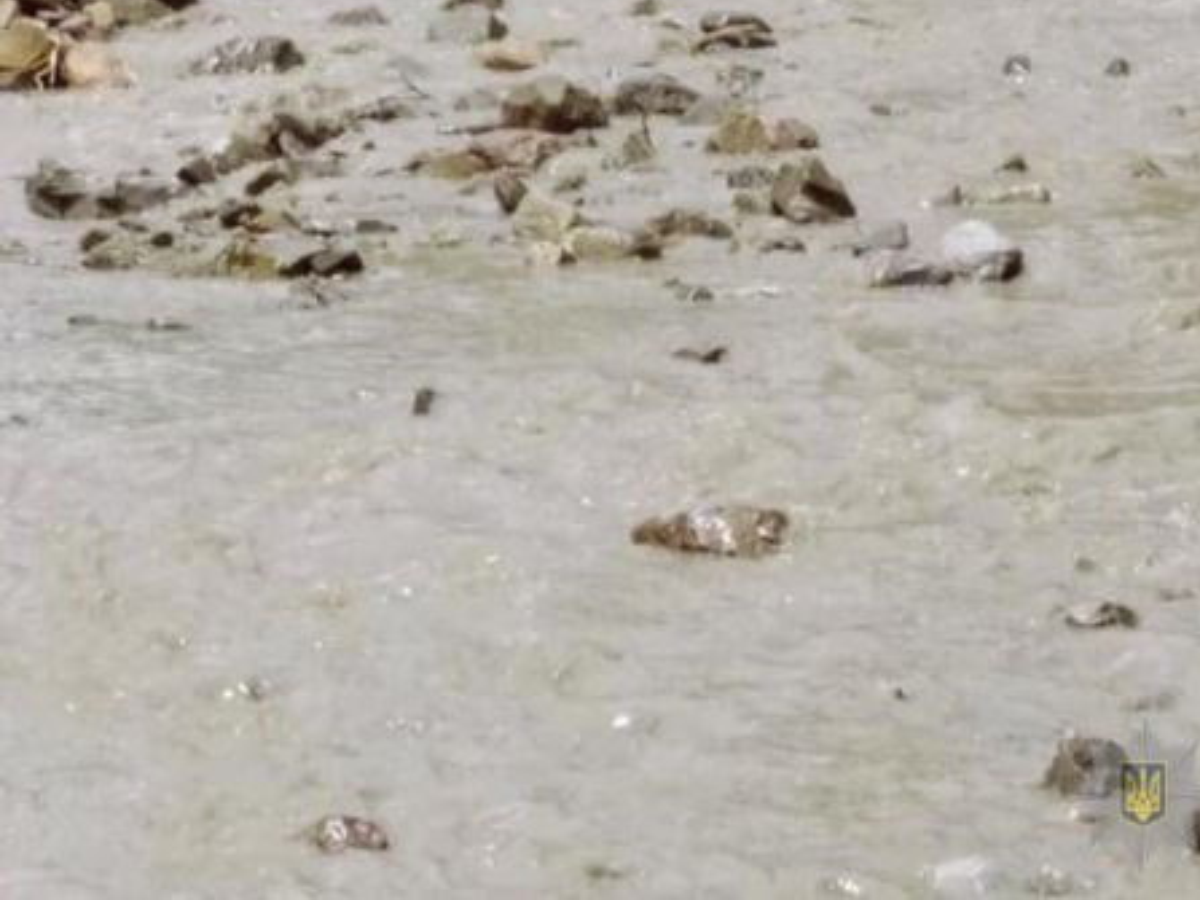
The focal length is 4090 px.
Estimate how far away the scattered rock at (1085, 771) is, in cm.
544.5
